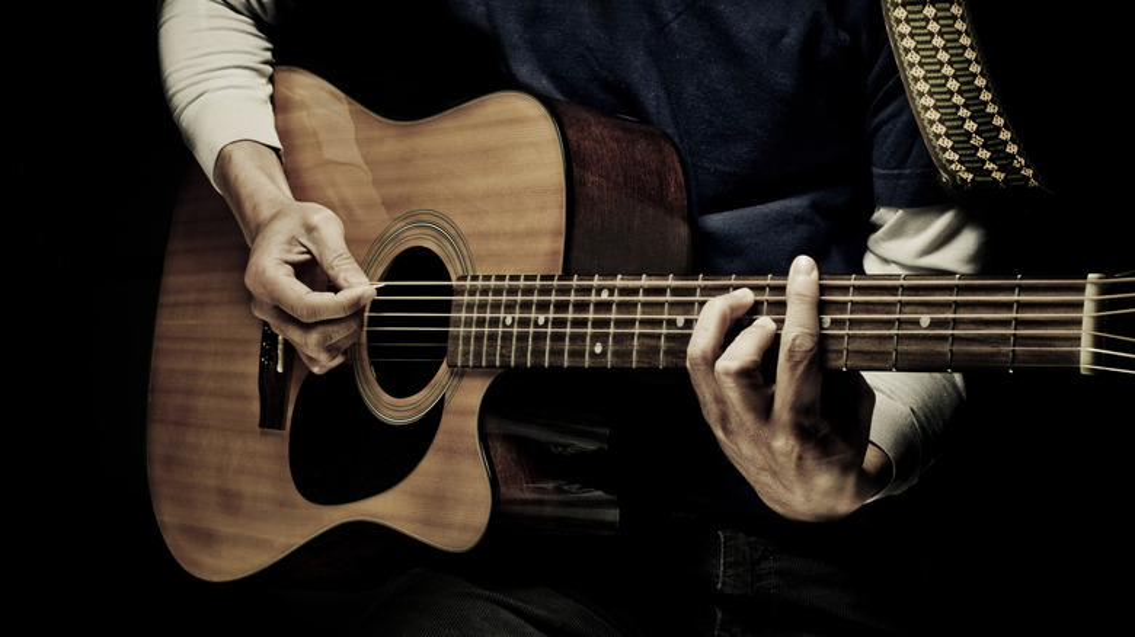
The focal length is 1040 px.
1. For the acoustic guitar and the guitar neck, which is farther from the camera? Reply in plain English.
The more distant is the acoustic guitar.
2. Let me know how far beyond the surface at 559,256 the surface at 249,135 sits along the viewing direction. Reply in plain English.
Approximately 19.6 centimetres.
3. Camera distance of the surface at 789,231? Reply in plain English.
Looks like 75.7 centimetres.
